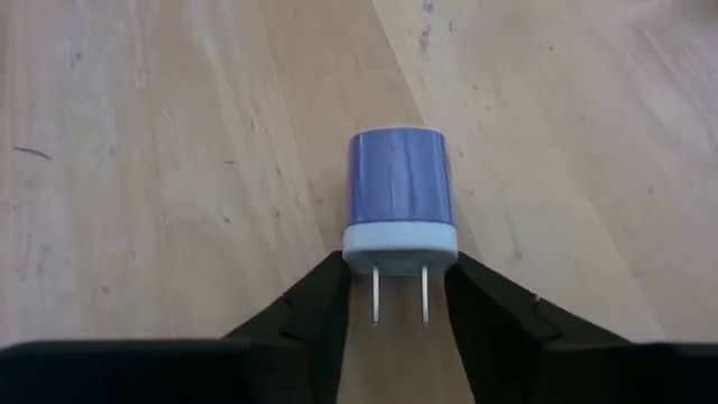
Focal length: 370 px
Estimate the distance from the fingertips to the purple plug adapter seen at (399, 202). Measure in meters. Distance is 0.030 meters.
